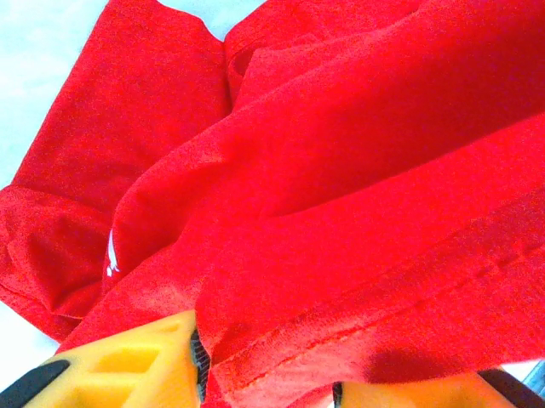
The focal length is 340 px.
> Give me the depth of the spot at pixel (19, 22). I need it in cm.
20.7cm
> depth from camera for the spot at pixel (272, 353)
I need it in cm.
6.4cm
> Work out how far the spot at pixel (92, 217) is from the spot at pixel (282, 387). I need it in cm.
15.1cm
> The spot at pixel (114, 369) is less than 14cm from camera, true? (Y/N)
Y
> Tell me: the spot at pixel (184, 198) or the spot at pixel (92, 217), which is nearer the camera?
The spot at pixel (184, 198)
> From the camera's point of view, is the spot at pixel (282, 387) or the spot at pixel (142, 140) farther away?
The spot at pixel (142, 140)
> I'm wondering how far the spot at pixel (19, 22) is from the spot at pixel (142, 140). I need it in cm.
10.4cm
